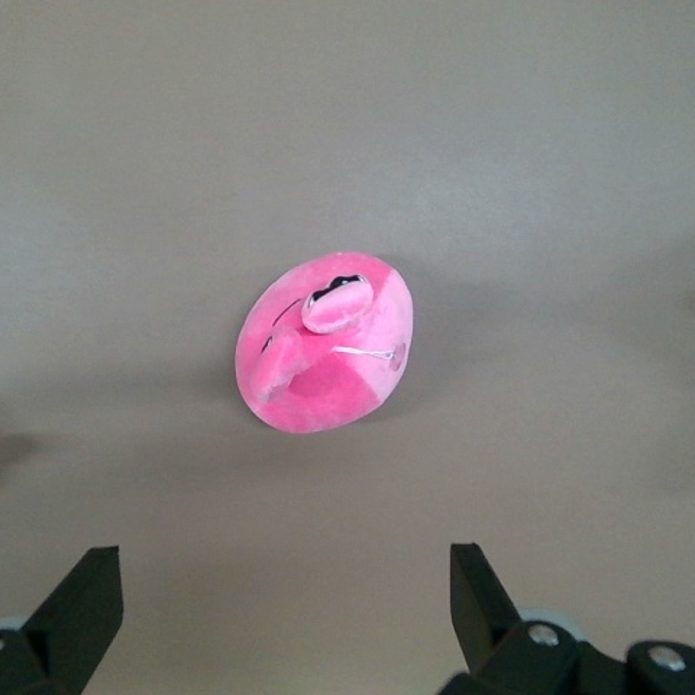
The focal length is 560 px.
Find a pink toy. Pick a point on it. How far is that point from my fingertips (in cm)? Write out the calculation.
Where the fingertips would meet: at (286, 553), depth ≈ 16.4 cm
Pink toy: at (325, 339), depth ≈ 44.9 cm
Ahead = object depth - fingertip depth = 44.9 - 16.4 = 28.5 cm
Right of the fingertips ≈ 1.2 cm
Down from the fingertips ≈ -6.8 cm
Straight-line distance = √(ahead² + right² + down²) = √(28.5² + 1.2² + (-6.8)²) = 29.3 cm
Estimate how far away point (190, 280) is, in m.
0.614
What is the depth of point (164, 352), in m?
0.626
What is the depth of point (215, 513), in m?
0.646
